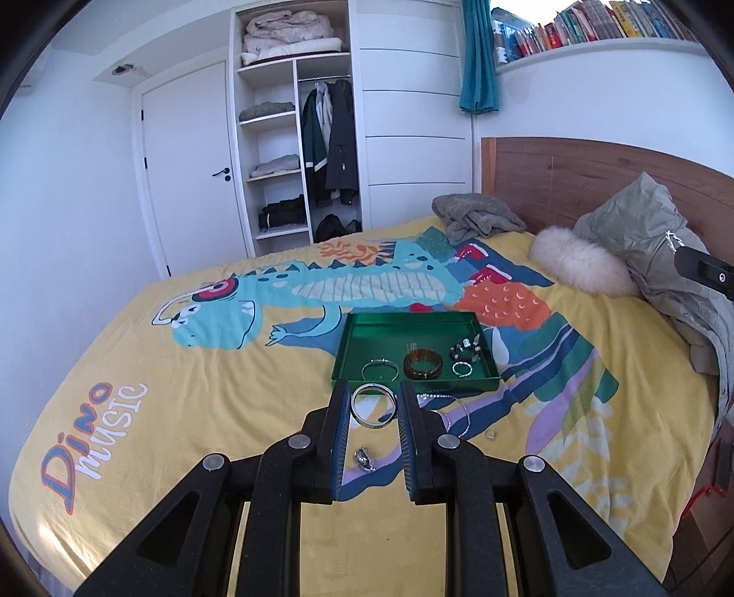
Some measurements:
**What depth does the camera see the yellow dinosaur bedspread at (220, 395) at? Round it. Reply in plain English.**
Estimated at 48 cm.

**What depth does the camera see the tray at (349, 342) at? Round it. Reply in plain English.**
Estimated at 62 cm.

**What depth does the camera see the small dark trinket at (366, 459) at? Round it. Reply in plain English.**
Estimated at 38 cm.

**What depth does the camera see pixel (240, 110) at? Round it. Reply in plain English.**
Estimated at 125 cm.

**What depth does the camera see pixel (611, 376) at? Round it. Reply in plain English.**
Estimated at 36 cm.

